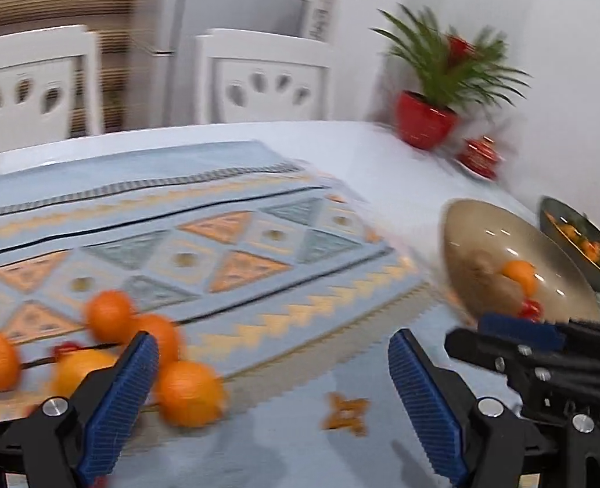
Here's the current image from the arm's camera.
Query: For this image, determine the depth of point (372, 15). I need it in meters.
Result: 0.754m
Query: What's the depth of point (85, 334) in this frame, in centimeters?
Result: 23.4cm
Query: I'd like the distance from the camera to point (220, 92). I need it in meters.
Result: 0.681m
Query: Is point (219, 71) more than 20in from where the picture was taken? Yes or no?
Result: Yes
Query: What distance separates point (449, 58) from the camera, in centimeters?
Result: 68.8cm
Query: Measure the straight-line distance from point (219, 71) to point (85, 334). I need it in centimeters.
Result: 59.8cm
